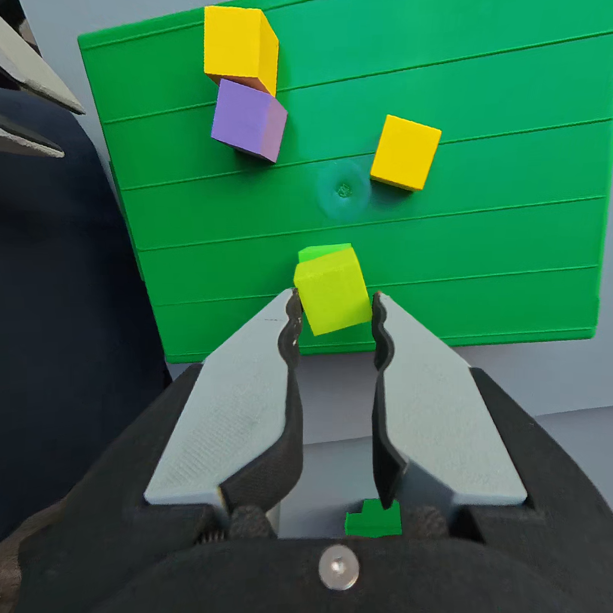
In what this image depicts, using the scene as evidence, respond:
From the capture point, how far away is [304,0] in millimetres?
174

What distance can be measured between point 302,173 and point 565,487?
6.94 inches

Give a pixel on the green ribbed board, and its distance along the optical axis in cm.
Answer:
(504, 229), 17.6 cm

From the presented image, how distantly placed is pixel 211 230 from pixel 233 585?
0.189 meters

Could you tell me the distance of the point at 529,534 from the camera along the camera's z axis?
0.052 meters

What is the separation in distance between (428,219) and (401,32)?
0.280ft

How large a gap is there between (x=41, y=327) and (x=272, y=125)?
0.696ft

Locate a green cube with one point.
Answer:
(317,251)

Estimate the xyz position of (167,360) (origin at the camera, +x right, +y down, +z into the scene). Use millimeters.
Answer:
(-91, 38, 241)

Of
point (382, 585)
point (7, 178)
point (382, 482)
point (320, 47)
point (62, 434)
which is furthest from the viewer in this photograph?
point (62, 434)

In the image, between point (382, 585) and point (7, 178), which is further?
point (7, 178)

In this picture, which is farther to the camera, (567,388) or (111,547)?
(567,388)

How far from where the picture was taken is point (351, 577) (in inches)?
1.86

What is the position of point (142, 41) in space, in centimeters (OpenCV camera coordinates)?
(-8.1, -13.4, 19.5)

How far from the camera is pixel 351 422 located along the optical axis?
33.8 centimetres

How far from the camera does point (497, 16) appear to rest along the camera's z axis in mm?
158

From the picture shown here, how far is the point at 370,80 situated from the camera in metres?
0.175

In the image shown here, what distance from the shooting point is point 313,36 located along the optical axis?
176 mm

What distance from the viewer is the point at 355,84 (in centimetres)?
17.7

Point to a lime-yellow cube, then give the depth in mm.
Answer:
(330, 296), 135 mm
